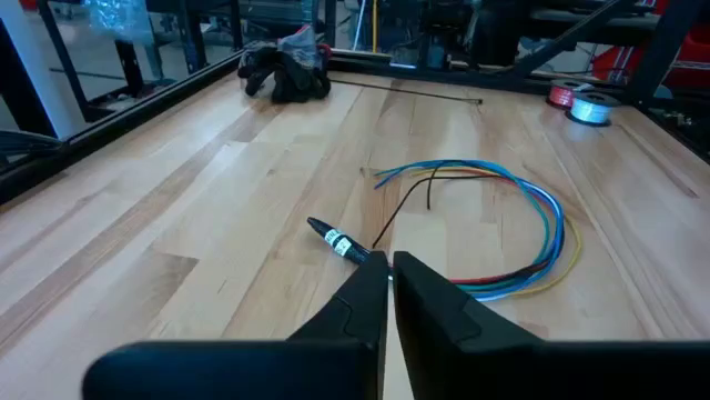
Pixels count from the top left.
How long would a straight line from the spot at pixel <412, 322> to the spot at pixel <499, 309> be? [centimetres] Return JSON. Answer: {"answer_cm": 21}
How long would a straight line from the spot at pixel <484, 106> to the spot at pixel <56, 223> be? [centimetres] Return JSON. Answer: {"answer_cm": 56}
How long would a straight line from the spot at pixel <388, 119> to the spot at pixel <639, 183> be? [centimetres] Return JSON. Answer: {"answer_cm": 31}
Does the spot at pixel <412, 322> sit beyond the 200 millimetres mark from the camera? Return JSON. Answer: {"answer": false}
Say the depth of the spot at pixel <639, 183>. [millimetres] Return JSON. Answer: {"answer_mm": 402}
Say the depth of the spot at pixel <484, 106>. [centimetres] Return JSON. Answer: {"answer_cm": 57}
